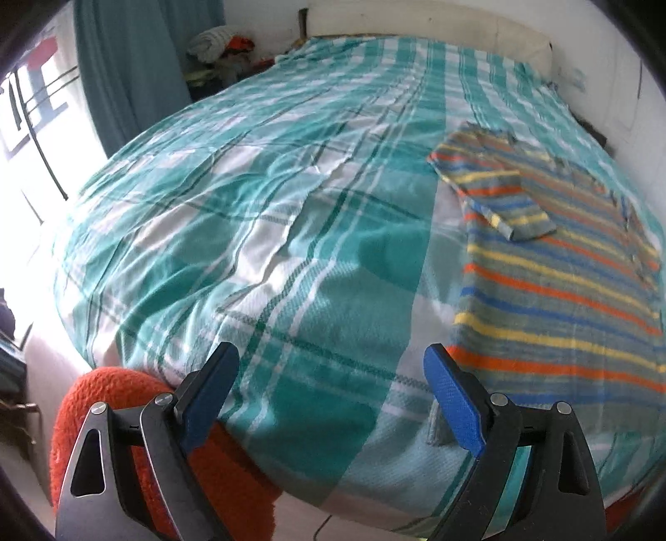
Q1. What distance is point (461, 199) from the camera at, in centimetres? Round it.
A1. 27 centimetres

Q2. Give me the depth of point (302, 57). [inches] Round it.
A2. 45 inches

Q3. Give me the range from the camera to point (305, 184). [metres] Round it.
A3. 0.28 metres

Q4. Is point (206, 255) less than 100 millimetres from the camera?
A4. no

